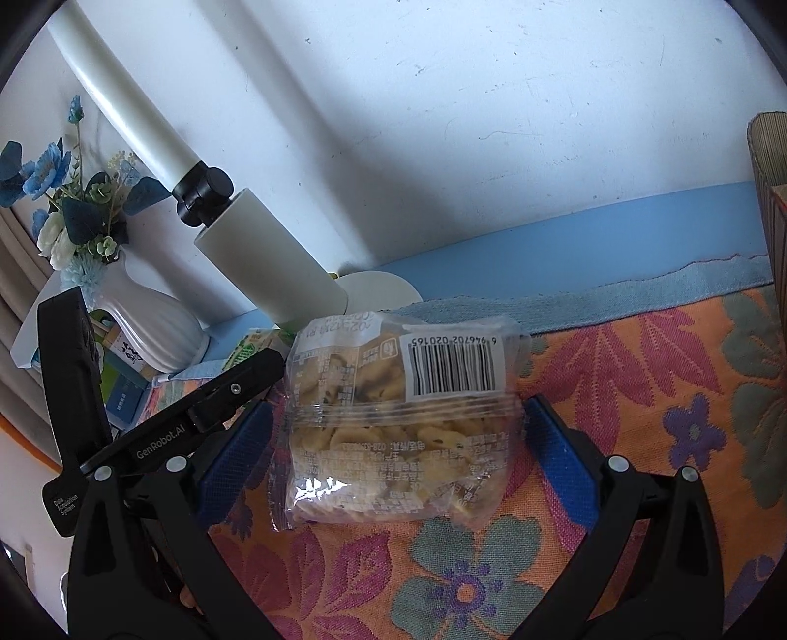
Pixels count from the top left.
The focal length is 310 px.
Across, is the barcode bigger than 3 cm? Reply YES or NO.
NO
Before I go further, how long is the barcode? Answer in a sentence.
Judging from the image, the barcode is about 2.5 cm long.
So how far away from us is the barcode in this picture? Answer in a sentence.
From where the picture was taken, the barcode is about 8.6 cm away.
